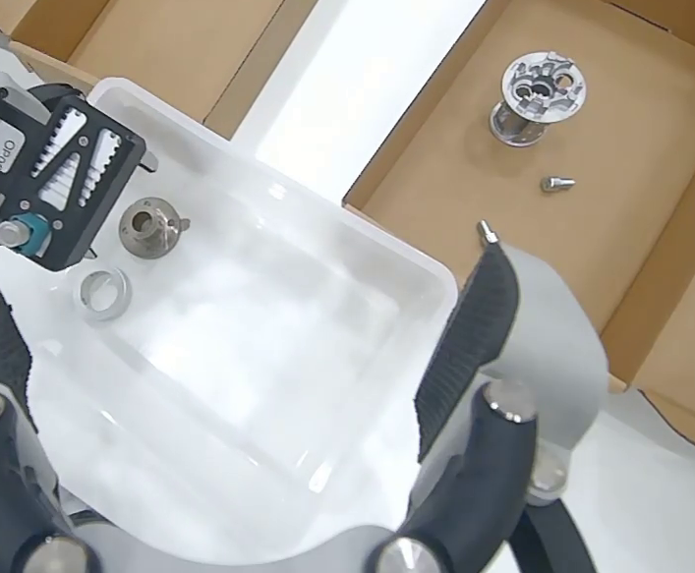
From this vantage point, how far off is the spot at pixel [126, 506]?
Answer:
0.367 m
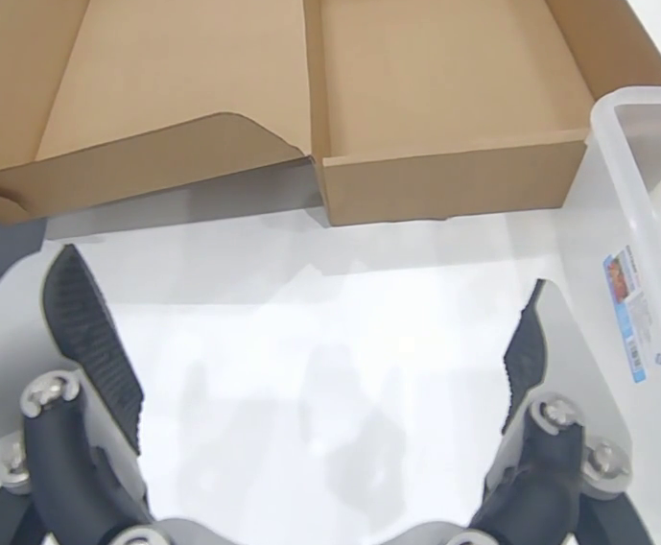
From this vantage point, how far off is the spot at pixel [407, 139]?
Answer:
0.329 m
